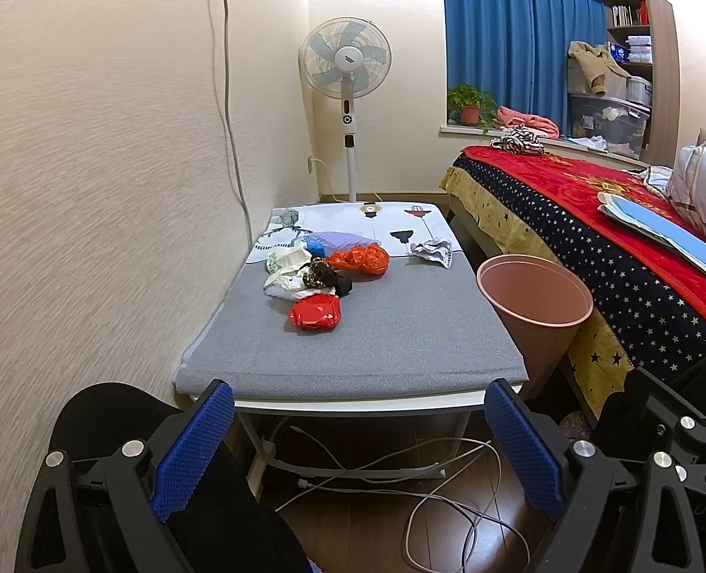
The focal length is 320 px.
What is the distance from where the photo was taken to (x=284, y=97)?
1.015 m

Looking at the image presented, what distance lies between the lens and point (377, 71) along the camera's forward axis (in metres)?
1.309

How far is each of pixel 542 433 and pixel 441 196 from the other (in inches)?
79.36

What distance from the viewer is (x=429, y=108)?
1.638m

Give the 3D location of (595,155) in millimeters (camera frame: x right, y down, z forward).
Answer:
(1722, -954, 1673)

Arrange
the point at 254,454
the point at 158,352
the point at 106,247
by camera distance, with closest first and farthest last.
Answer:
1. the point at 106,247
2. the point at 158,352
3. the point at 254,454

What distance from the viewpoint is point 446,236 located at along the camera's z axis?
72.7cm

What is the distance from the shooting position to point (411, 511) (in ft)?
1.583

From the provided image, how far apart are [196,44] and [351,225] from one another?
1.882ft

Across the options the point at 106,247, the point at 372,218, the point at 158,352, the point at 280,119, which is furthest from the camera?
the point at 280,119

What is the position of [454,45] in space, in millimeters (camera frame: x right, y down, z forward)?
(769, -1872, 1874)

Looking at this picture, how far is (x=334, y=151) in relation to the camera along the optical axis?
70.52 inches

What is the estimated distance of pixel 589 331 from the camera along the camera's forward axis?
19.69 inches

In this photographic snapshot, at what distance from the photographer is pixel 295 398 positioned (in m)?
0.369

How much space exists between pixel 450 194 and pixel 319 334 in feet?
4.151

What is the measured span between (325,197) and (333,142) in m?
0.348

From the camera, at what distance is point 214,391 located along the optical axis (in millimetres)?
100

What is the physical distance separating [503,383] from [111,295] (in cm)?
35.4

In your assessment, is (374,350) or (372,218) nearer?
(374,350)

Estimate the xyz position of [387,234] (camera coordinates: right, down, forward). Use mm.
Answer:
(83, -124, 761)

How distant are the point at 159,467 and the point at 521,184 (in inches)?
38.26

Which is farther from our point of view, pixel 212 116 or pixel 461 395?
pixel 212 116

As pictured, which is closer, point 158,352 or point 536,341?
point 158,352
